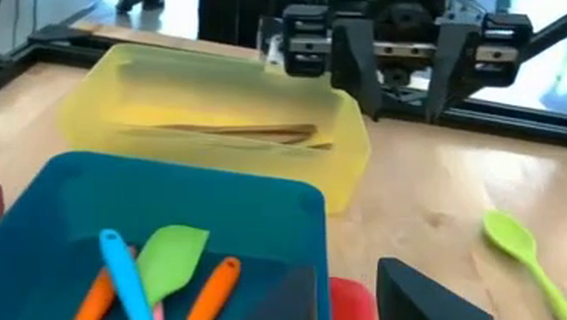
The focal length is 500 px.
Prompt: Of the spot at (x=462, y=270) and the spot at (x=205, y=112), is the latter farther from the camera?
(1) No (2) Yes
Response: 2

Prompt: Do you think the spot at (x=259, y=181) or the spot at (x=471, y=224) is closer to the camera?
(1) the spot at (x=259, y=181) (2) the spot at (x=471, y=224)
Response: 1

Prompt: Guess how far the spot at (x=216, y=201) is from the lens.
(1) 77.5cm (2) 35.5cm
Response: 2

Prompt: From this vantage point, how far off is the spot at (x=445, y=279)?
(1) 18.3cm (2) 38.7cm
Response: 2

